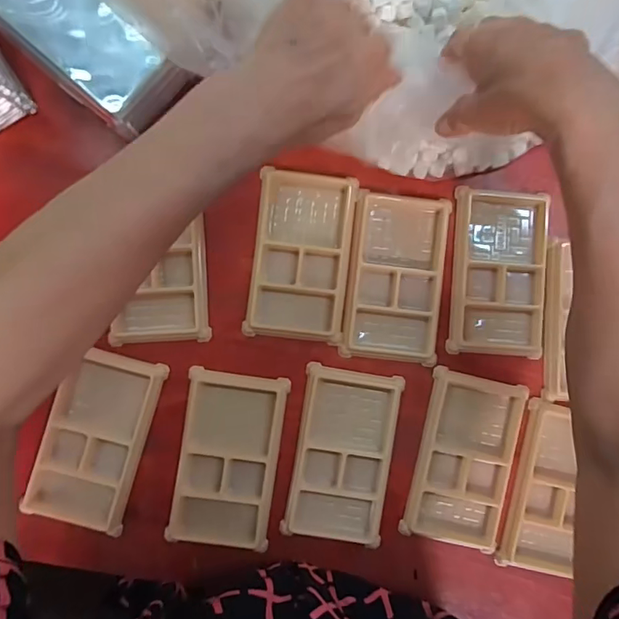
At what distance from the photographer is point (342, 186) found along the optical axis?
0.40 meters

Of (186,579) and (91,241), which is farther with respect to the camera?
(186,579)

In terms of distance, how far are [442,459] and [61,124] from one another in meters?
0.42

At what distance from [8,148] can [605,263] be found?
0.44 m

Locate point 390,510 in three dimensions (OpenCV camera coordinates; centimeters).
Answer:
(6.7, 16.6, 39.4)

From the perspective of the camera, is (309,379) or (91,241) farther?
(309,379)

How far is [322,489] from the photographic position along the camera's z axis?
0.39 metres

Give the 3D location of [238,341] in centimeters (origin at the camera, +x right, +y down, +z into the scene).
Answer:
(-5.8, 2.6, 39.8)

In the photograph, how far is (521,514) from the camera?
384mm

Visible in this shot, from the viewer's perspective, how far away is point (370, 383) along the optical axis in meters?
0.39

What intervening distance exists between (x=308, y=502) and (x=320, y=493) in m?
0.01

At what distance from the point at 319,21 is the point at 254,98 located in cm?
6.8

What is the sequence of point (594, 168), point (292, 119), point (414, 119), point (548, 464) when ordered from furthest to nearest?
point (548, 464), point (414, 119), point (292, 119), point (594, 168)

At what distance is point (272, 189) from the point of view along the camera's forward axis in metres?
0.40

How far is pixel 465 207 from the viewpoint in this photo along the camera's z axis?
0.39 meters

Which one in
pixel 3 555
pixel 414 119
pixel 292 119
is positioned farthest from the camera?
pixel 414 119

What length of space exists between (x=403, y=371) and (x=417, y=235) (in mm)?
116

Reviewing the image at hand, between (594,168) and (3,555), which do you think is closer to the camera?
(3,555)

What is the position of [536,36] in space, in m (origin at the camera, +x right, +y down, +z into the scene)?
(0.126, -0.151, 0.262)

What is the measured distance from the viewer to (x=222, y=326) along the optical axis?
0.40m

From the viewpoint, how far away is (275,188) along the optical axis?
40.0 cm

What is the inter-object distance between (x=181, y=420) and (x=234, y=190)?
195 mm

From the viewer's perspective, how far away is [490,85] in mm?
267
